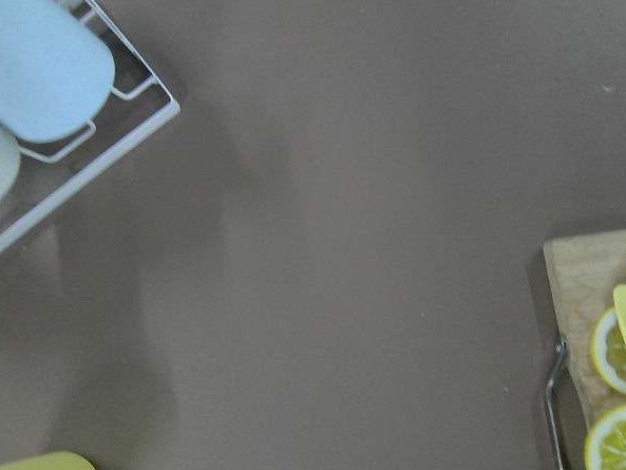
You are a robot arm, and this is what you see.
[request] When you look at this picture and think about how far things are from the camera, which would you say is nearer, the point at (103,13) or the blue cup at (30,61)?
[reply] blue cup at (30,61)
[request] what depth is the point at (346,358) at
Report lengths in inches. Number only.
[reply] 12.8
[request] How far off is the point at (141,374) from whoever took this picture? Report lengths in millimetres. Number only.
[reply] 335
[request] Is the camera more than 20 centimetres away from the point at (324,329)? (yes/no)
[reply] yes
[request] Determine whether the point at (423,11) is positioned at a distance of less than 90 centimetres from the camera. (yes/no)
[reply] yes
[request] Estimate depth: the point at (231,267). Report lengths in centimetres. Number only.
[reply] 34.1
